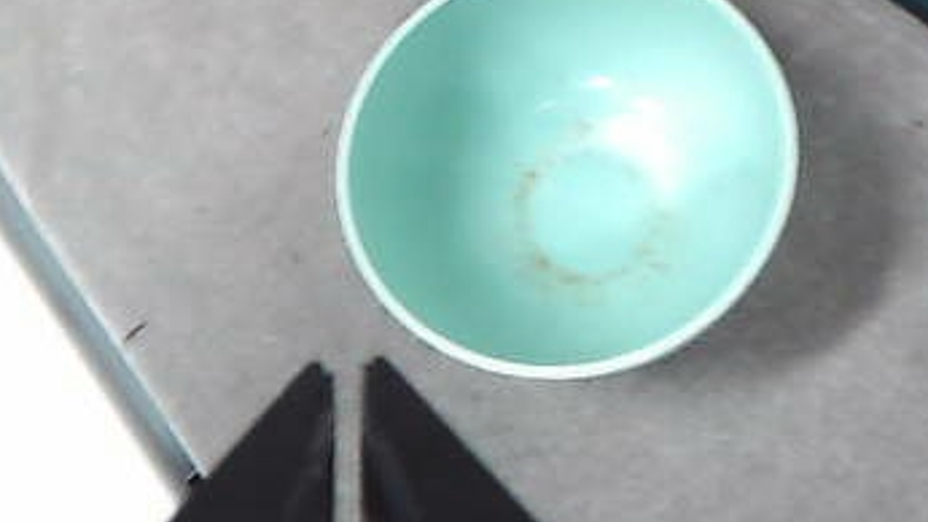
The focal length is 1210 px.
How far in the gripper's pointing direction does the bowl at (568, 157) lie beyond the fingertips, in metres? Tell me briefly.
Around 0.239 m to go.
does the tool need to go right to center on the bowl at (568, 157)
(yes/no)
Yes.
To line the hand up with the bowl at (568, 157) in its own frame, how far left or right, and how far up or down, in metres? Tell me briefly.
Move 0.070 m to the right and 0.077 m down.
